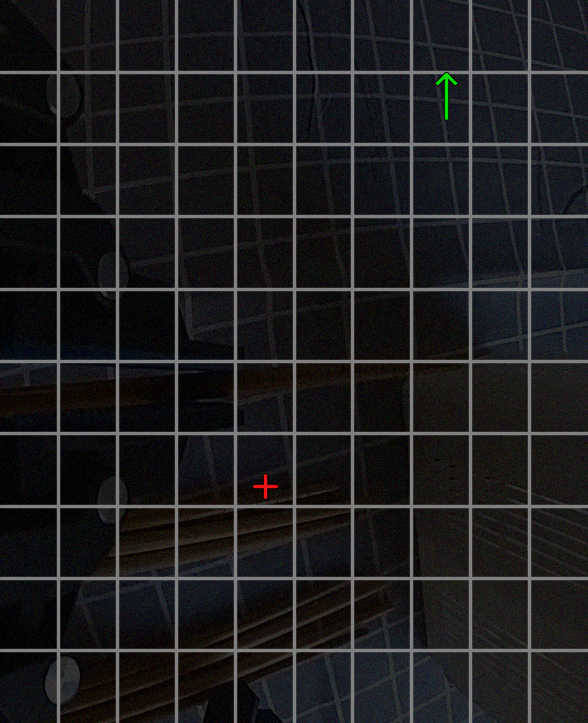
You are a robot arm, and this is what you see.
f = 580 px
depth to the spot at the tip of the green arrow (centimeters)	21.6
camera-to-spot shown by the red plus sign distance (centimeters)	19.8
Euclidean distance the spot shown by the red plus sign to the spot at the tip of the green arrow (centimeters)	18.0
